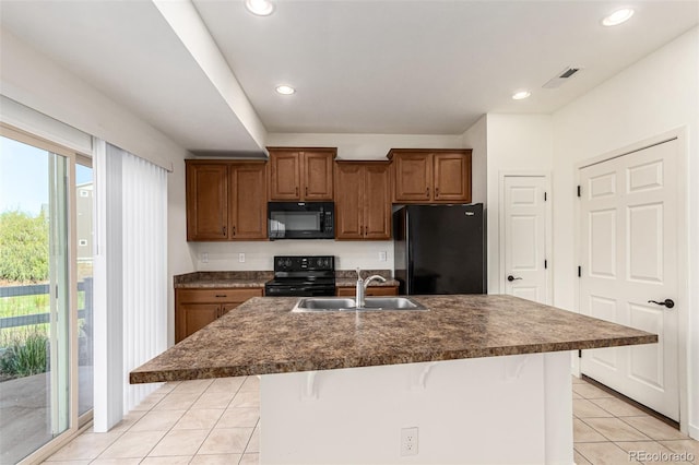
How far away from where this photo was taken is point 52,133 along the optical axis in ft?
6.75

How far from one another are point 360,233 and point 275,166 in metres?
1.18

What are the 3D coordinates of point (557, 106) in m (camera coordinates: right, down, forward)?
(2.02, -1.22, 3.32)

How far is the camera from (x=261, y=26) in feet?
6.68

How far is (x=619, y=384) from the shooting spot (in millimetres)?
2725

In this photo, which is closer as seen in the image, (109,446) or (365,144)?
(109,446)

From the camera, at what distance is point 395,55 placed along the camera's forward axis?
2.36 metres

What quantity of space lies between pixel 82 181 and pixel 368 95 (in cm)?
228

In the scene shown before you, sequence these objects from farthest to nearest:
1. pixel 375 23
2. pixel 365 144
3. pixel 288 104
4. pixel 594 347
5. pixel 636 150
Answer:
pixel 365 144, pixel 288 104, pixel 636 150, pixel 375 23, pixel 594 347

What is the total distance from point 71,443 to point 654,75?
15.2 ft

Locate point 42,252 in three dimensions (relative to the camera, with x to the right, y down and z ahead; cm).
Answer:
(-184, 12, 204)

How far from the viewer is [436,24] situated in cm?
203

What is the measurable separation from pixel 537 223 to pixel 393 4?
258 cm

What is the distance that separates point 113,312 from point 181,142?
179 centimetres

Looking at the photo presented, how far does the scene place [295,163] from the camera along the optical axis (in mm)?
3732

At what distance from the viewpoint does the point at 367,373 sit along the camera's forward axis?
5.02ft

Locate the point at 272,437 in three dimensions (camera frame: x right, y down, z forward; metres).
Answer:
(-0.34, 0.89, 1.49)

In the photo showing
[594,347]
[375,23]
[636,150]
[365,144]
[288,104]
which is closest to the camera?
[594,347]

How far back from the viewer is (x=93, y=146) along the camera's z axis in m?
2.35

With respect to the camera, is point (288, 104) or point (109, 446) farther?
point (288, 104)

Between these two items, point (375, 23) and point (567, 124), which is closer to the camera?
point (375, 23)

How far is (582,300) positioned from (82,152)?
165 inches

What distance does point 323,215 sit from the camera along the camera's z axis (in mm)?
3705
